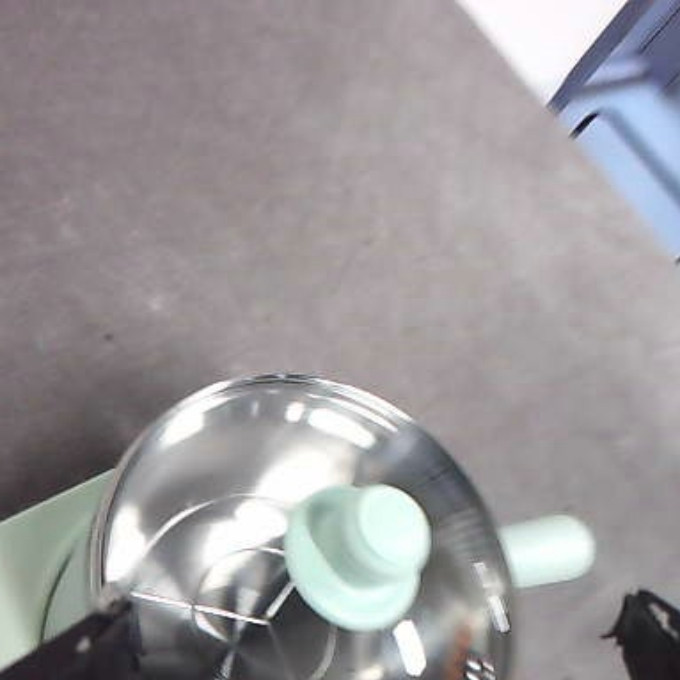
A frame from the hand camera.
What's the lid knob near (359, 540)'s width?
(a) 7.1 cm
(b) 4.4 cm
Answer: b
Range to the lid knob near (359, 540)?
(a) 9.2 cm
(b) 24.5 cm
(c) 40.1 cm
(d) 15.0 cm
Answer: b
